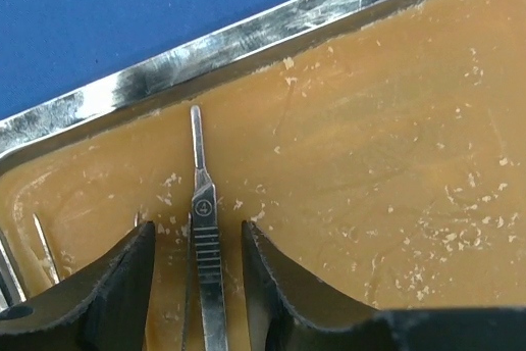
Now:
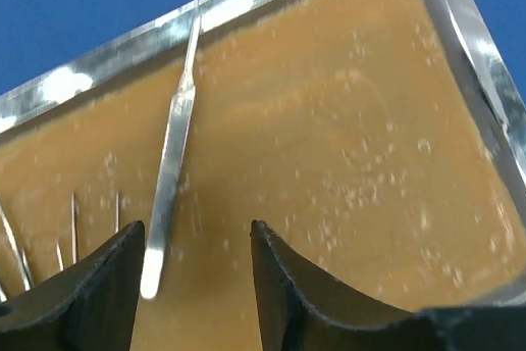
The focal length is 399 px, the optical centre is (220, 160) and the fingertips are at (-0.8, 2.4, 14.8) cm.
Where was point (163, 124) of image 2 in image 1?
[240, 140]
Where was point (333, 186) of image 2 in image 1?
[431, 226]
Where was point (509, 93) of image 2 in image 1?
out of view
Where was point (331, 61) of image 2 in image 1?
[443, 80]
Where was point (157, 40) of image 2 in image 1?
[240, 40]
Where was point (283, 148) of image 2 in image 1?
[378, 179]
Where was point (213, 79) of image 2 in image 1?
[303, 91]
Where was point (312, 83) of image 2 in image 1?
[418, 104]
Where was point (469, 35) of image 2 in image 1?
out of view
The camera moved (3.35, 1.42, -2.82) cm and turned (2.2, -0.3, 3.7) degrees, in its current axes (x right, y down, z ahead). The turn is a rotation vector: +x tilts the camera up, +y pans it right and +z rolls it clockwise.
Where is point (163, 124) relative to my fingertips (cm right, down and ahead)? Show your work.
Match in image 1: (240, 140)
Lens distortion: small
With the camera's turn undone = (240, 140) rotated by (-2.2, 0.3, -3.7) degrees = (241, 154)
Shift in x = 241 - 163 = 78 px
Pixels from centre = 241 - 220 = 21 px
Depth = (focal length * move right - pixels from centre * move ahead) / shift = (399 * 3.35 - 21 * (-2.82)) / 78 = (1336.65 - (-59.22)) / 78 = 1395.87 / 78 = 17.9 cm
Right of the camera = (x - centre x) * depth / focal length = (163 - 220) * 17.9 / 399 = -2.6 cm
Down from the camera = (y - centre y) * depth / focal length = (124 - 160) * 17.9 / 399 = -1.6 cm
Offset = (right, down, depth) - fingertips = (-2.6, -1.6, 17.9) - (-0.8, 2.4, 14.8) = (-1.8, -4.0, 3.1) cm
Would closing now pinch that exact spot? no
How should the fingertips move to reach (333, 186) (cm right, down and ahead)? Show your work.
Match in image 1: (431, 226)
Lens distortion: small
With the camera's turn undone = (431, 226) rotated by (-2.2, 0.3, -3.7) degrees = (439, 228)
Shift in x = 439 - 333 = 106 px
Pixels from centre = 439 - 220 = 219 px
Depth = (focal length * move right - pixels from centre * move ahead) / shift = (399 * 3.35 - 219 * (-2.82)) / 106 = (1336.65 - (-617.58)) / 106 = 1954.23 / 106 = 18.4 cm
Right of the camera = (x - centre x) * depth / focal length = (333 - 220) * 18.4 / 399 = 5.2 cm
Down from the camera = (y - centre y) * depth / focal length = (186 - 160) * 18.4 / 399 = 1.2 cm
Offset = (right, down, depth) - fingertips = (5.2, 1.2, 18.4) - (-0.8, 2.4, 14.8) = (6.0, -1.2, 3.6) cm
Would closing now pinch that exact spot? no
